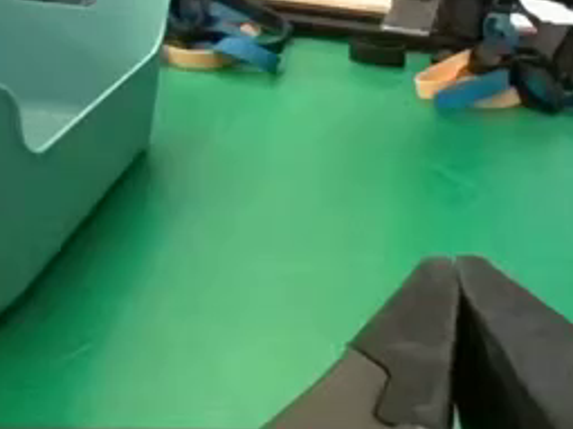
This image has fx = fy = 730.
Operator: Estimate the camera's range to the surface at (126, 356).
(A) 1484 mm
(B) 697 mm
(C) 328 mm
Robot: C
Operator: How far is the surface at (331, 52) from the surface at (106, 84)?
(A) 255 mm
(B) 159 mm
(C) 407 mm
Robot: A
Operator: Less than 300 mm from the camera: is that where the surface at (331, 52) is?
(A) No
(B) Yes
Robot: A
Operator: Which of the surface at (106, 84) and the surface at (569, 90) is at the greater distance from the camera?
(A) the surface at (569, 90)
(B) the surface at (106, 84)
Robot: A
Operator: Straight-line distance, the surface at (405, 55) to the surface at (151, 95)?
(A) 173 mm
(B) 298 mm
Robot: B
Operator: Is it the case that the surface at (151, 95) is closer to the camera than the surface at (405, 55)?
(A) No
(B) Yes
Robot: B
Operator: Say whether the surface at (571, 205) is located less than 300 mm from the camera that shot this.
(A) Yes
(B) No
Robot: B
